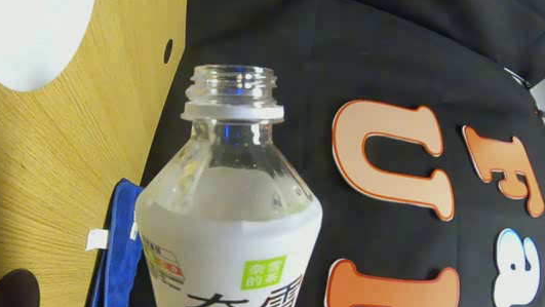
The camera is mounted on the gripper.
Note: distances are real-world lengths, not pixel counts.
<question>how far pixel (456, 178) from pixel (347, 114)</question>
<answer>26.0 centimetres.</answer>
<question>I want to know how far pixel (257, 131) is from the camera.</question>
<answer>8.4 centimetres.</answer>
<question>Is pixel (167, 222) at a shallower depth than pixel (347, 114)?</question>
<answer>Yep.</answer>
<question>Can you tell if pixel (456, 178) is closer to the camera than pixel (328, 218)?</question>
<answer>Nope.</answer>
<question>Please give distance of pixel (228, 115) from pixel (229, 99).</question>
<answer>0.5 centimetres.</answer>
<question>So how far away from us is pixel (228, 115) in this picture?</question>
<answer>7.9 centimetres.</answer>
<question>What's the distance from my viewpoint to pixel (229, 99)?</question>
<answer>8.0 centimetres.</answer>
